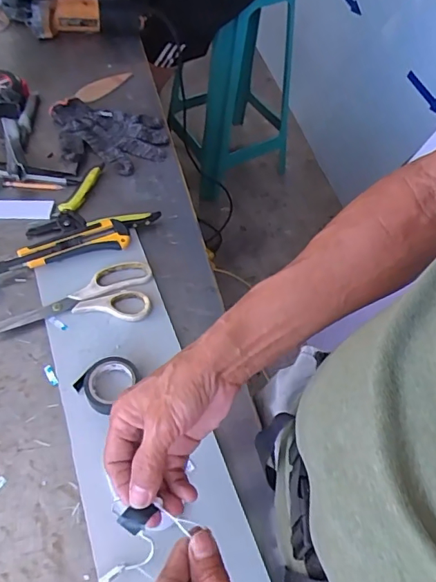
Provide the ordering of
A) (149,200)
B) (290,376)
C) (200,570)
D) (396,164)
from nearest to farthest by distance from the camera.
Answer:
(200,570)
(290,376)
(149,200)
(396,164)

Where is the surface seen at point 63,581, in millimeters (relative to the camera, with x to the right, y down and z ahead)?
(-134, 251, 417)

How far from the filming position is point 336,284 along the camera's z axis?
1.264 feet

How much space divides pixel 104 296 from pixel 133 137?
1.007 ft

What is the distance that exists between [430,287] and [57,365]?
0.395 meters

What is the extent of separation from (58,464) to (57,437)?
0.027m

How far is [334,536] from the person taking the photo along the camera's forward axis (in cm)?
27.2

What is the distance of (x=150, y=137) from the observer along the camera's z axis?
0.755 m

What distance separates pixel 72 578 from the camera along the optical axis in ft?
1.375

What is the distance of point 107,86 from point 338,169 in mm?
1207

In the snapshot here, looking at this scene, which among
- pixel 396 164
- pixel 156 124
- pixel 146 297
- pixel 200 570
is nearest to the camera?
pixel 200 570

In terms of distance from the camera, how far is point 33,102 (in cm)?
74.5

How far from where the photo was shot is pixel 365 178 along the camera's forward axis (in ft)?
6.064

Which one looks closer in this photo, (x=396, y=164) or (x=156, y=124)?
(x=156, y=124)

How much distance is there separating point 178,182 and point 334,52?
4.393 feet

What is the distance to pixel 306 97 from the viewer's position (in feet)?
5.720

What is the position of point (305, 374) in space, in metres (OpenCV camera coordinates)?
(0.090, 0.086, 0.495)

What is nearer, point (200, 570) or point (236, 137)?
point (200, 570)

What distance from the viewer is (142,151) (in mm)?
738

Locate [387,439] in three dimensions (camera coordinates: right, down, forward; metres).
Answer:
(0.086, 0.076, 0.249)

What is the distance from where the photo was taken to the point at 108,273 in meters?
0.590

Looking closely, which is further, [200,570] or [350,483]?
[200,570]

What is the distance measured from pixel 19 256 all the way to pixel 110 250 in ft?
0.367
